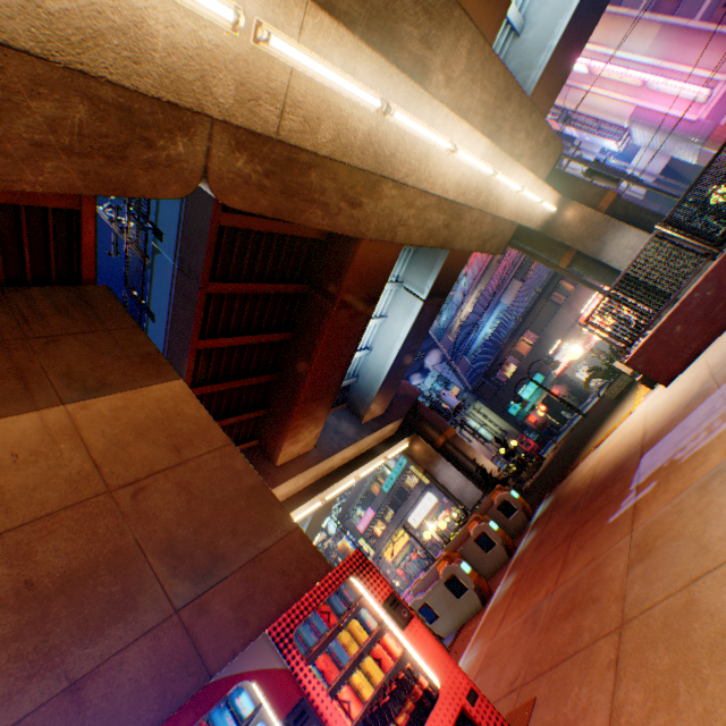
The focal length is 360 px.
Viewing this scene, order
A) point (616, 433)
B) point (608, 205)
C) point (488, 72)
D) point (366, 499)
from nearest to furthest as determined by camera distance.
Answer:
1. point (488, 72)
2. point (616, 433)
3. point (608, 205)
4. point (366, 499)

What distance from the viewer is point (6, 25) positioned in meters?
2.83

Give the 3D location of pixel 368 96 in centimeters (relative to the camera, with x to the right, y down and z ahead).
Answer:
(8, -394, 538)

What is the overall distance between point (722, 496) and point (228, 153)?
25.3 ft

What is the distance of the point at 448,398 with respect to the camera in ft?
83.0

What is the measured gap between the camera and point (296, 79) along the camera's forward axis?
4.63m

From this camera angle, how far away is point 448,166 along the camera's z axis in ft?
26.5

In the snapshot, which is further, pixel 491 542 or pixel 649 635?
pixel 491 542

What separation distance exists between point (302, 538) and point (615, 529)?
4016mm

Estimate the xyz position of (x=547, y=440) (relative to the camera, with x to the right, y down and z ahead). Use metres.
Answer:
(15.46, 6.52, 30.45)

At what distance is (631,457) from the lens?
637 cm

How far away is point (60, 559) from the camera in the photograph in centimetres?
334

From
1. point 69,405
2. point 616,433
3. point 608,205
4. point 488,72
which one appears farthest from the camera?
point 608,205

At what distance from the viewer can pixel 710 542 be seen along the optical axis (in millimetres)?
2896

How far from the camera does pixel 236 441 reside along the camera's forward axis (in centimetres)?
1434

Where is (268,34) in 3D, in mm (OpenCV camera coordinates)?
(-1044, -3619, 4000)

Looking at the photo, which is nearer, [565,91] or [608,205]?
[608,205]

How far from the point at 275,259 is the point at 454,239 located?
5757 mm

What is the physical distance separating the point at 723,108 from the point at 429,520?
3917 centimetres

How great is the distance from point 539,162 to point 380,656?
1500 cm

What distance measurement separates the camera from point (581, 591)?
13.9 feet

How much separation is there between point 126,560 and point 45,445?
5.73ft

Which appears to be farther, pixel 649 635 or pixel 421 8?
pixel 421 8
